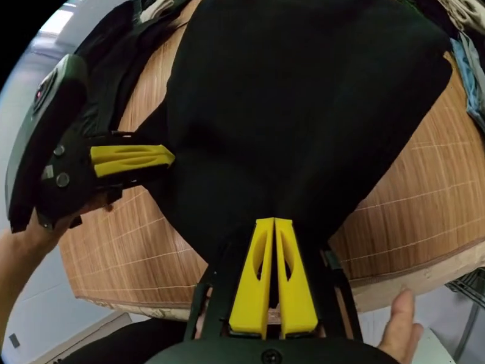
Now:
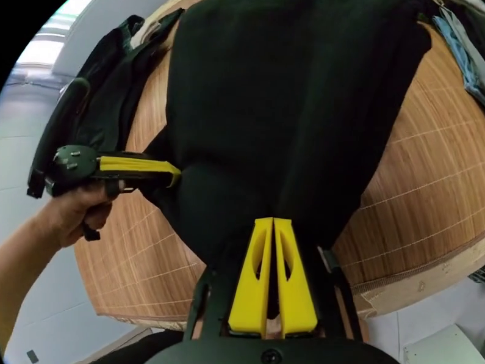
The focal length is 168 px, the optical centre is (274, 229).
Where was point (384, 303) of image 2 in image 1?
[367, 301]
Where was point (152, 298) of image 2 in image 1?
[135, 283]
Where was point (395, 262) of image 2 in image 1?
[381, 264]
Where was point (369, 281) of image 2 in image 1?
[355, 279]
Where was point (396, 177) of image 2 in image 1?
[390, 185]
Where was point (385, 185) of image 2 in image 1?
[379, 191]
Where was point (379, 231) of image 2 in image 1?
[369, 233]
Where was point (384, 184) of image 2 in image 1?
[379, 190]
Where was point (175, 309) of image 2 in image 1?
[158, 295]
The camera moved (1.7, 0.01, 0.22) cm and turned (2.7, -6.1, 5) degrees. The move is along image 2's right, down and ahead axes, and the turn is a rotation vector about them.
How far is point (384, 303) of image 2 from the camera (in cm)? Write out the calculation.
Same point in image 1: (367, 301)
Lens distortion: too large to triangulate
Depth by eye ≈ 19.6 cm
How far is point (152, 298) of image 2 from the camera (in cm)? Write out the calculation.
Same point in image 1: (135, 283)
Lens distortion: too large to triangulate
Depth by eye ≈ 32.8 cm
